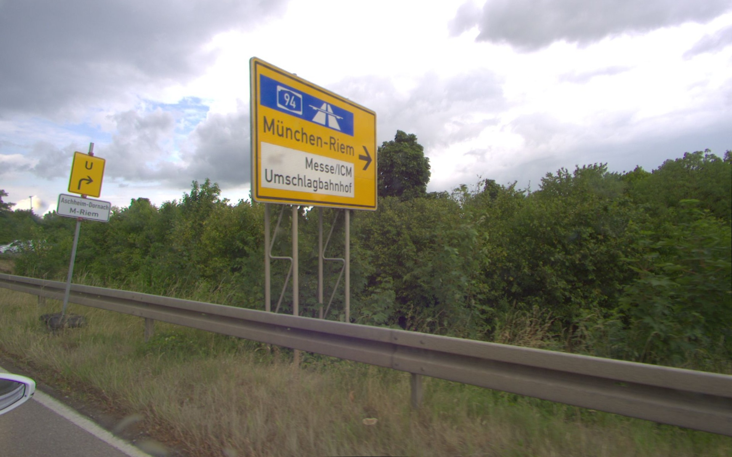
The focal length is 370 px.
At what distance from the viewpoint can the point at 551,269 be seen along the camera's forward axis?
10.9m

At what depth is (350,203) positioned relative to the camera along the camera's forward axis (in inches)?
209

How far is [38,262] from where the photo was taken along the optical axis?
31630 millimetres

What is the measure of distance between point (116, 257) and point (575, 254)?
2655 centimetres

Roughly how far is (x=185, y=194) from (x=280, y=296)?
20191 mm

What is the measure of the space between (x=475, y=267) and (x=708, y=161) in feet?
104

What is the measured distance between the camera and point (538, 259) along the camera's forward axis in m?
12.0

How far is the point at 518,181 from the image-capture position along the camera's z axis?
15739mm

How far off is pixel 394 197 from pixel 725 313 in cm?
1687

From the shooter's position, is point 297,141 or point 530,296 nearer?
point 297,141

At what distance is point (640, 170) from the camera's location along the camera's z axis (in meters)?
46.8

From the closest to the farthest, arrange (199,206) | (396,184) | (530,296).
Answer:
1. (530,296)
2. (396,184)
3. (199,206)

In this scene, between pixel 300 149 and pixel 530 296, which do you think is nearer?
pixel 300 149

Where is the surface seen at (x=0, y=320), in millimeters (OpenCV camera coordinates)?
(-5879, 1308, 6021)

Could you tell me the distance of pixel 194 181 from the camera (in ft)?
76.4

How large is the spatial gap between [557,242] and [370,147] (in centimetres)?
824

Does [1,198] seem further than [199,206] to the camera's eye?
Yes

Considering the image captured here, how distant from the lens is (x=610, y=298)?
1083cm

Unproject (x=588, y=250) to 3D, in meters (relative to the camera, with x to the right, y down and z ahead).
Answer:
(6.42, 0.42, 10.84)

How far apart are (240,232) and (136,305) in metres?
13.4

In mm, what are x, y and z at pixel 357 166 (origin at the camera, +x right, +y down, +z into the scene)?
(-126, -982, 5510)

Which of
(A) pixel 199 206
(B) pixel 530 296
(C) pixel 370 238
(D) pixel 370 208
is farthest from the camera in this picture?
(A) pixel 199 206

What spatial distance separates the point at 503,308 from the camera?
12.2 m
